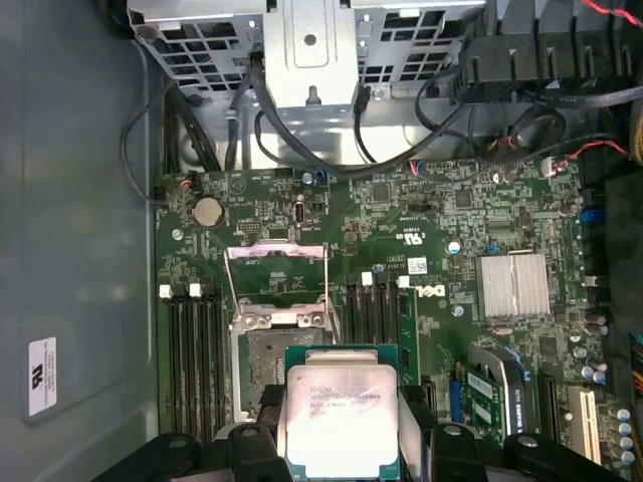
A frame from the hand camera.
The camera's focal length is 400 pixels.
If you measured from the camera, would the surface at 250,387 or the surface at 51,73 be closer?
The surface at 51,73

Report the point-to-point distance between the surface at 570,168 and the green circuit board at 432,216.
105 millimetres

What's the distance from my viewpoint to the surface at 280,62?
207 millimetres

